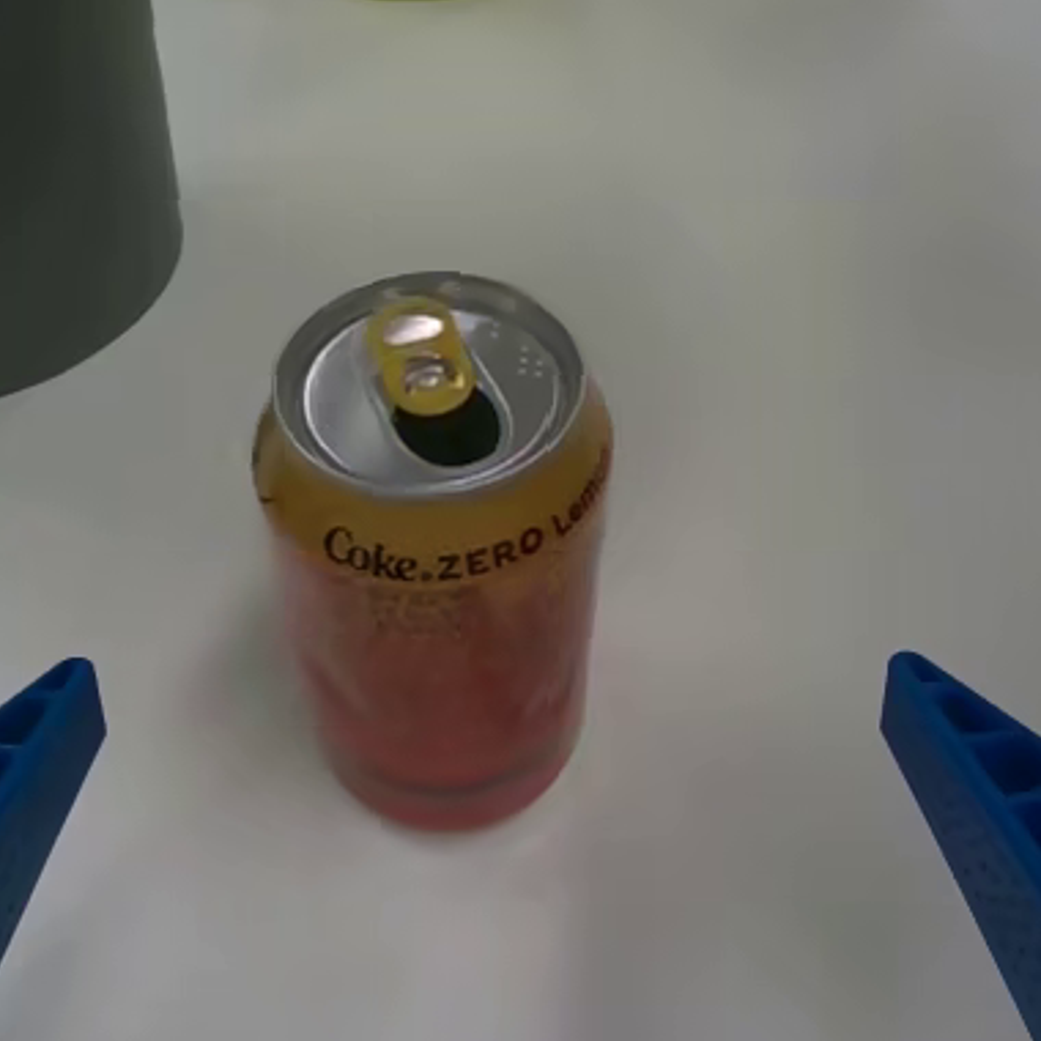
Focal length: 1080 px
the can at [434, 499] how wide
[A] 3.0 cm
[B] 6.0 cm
[B]
